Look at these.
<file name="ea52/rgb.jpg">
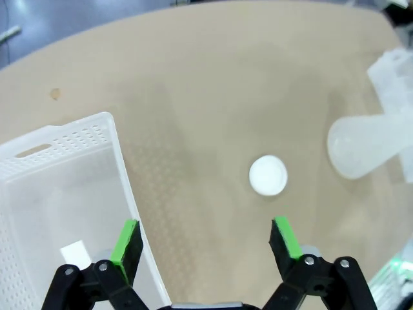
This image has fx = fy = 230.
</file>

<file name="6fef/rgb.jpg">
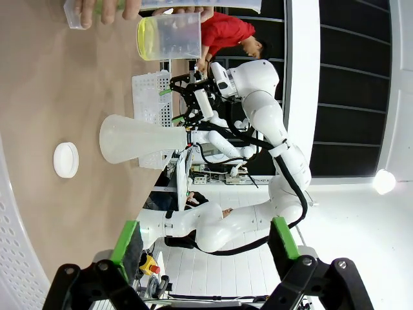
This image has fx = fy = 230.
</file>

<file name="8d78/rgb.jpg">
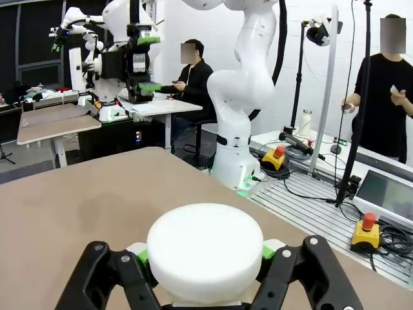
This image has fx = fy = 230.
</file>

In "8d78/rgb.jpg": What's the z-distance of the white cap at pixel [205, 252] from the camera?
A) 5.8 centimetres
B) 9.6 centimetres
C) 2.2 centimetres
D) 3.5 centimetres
B)
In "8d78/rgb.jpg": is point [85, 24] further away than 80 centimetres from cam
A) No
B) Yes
B)
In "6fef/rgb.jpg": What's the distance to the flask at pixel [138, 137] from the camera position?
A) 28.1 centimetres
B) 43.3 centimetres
B)
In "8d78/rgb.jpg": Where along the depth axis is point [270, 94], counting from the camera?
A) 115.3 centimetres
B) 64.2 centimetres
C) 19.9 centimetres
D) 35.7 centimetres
B)
